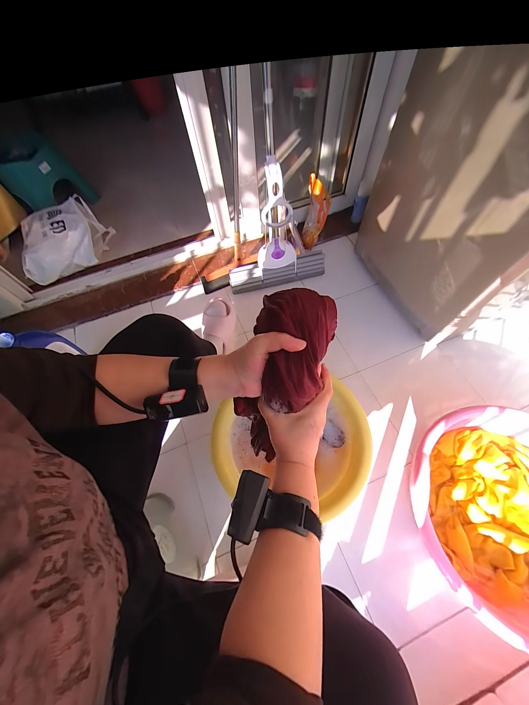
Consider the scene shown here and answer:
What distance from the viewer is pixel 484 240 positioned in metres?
0.57

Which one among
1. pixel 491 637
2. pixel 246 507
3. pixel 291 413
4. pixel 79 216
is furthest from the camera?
pixel 79 216

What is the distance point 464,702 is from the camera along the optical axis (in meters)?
0.52

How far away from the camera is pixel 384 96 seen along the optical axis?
2.830 feet

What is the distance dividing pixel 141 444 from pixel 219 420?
0.700 feet

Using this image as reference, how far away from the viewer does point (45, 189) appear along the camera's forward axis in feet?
3.50

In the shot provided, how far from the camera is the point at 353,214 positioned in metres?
1.13

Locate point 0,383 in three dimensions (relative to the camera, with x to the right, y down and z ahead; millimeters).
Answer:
(-234, 28, 228)

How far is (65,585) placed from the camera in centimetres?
17.8

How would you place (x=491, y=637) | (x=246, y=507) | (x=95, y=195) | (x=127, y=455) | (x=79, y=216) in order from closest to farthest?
1. (x=246, y=507)
2. (x=127, y=455)
3. (x=491, y=637)
4. (x=79, y=216)
5. (x=95, y=195)

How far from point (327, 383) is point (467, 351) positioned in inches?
31.15

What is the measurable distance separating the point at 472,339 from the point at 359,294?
1.355 ft

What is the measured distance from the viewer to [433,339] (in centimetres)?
84.4

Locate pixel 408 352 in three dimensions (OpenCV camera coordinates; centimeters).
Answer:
(49.2, 0.1, 87.7)

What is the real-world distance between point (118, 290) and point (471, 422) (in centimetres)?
124.8

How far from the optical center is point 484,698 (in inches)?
20.23

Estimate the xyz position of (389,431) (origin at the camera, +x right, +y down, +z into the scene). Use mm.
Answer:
(375, 237, 773)

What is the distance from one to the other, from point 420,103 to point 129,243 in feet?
3.94

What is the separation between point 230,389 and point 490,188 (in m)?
0.66

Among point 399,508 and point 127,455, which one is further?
point 399,508

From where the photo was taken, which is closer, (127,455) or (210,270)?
(127,455)

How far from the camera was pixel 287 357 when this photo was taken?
0.962 feet

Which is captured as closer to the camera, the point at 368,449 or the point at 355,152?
the point at 368,449
